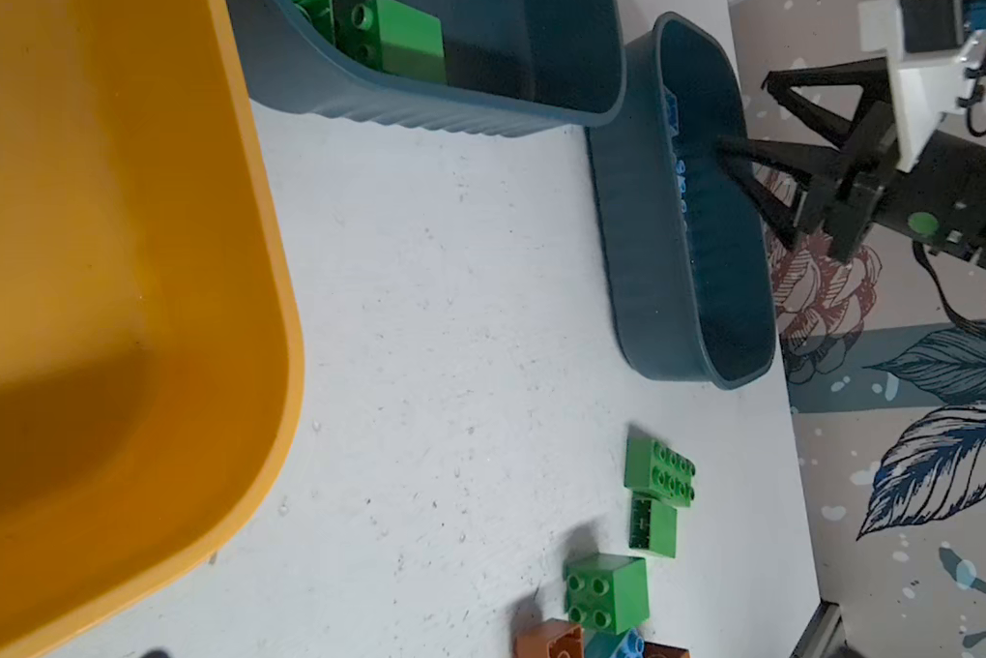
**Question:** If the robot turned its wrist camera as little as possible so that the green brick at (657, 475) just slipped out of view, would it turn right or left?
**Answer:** Left.

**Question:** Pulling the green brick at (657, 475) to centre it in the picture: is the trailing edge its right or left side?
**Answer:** Right.

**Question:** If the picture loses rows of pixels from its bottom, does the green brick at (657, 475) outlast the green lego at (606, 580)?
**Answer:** Yes.

